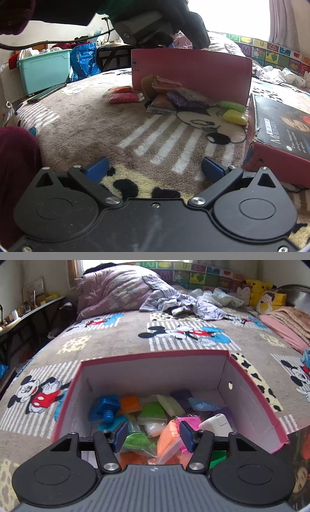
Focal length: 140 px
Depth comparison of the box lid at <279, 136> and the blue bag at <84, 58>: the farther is the blue bag.
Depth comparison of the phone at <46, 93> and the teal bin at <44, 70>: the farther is the teal bin.
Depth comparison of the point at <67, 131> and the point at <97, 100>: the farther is the point at <97, 100>.
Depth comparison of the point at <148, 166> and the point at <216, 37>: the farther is the point at <216, 37>.
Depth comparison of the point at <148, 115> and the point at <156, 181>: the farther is the point at <148, 115>.
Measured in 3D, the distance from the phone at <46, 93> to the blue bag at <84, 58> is 92 cm.
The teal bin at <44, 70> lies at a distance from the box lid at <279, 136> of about 130 cm.
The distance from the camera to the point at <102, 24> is 148 cm.
